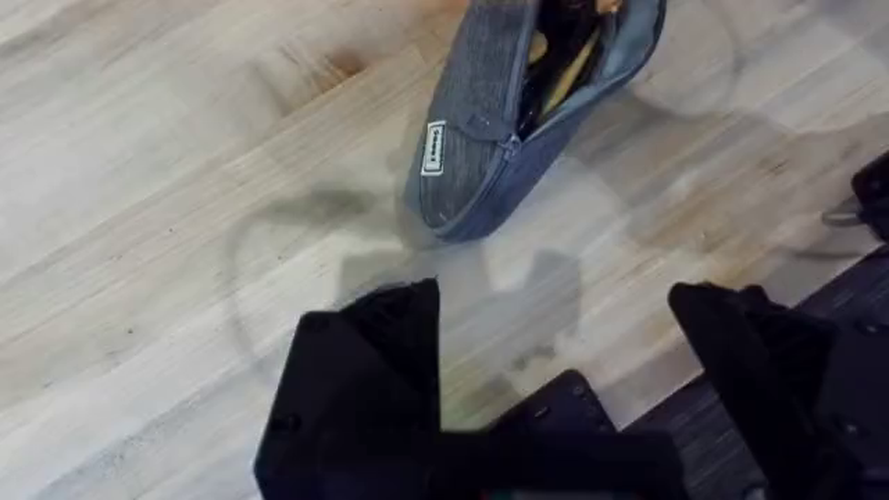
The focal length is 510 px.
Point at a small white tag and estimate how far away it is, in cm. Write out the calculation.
Location: (436, 147)
Edges: (431, 176), (434, 120)
Span in pixels = sqrt((434 - 431)**2 + (176 - 120)**2) = 56 px
True span ~ 3.8 cm
Depth = focal length * true span / span in pixels = 510 * 3.8 / 56 = 34.6 cm
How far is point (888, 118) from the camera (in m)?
0.447
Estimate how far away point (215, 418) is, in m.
0.379
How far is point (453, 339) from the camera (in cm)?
40.2
